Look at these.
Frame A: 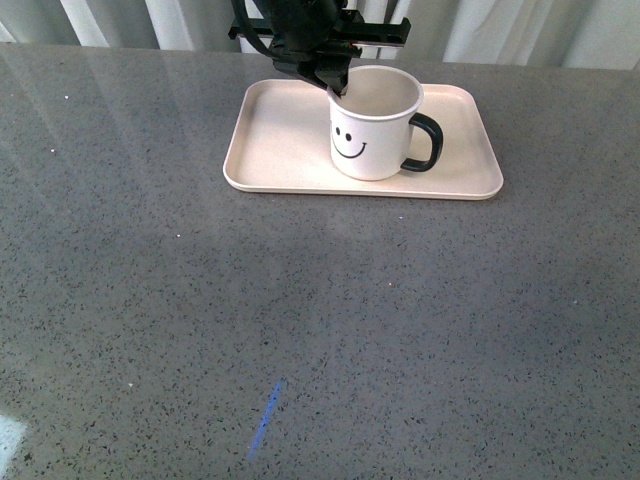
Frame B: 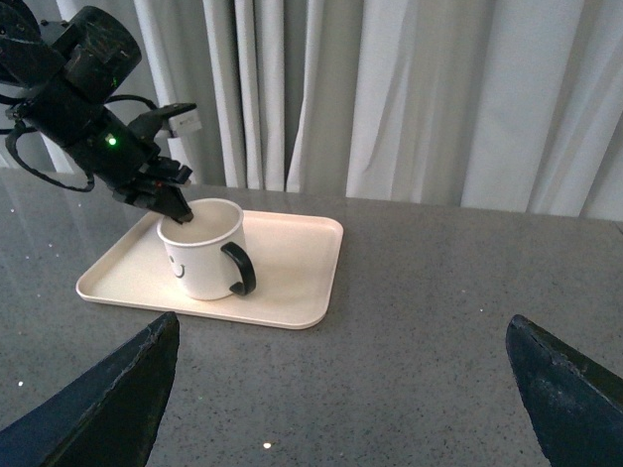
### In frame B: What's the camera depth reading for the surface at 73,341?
410 mm

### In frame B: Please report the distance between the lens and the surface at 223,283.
445 mm

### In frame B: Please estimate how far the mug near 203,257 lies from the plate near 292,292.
115 mm

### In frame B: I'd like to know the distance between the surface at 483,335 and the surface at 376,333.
112 mm

